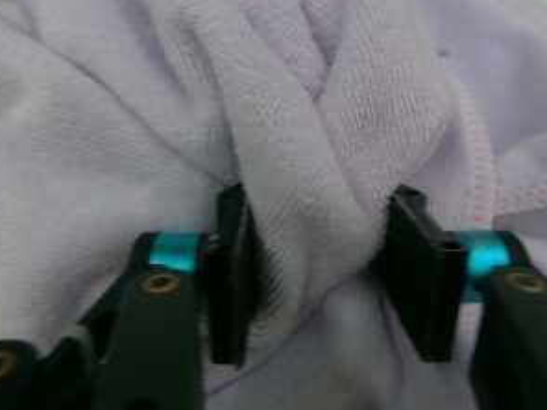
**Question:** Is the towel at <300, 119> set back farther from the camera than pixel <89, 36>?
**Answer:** Nope.

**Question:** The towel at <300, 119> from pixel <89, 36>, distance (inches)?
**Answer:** Around 2.9 in.

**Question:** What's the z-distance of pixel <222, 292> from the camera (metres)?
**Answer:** Around 0.079 m.

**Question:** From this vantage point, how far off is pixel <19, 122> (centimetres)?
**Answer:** Around 10.7 cm.

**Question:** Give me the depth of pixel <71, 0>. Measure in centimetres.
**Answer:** Around 12.4 cm.

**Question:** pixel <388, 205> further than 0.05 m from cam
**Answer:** Yep.

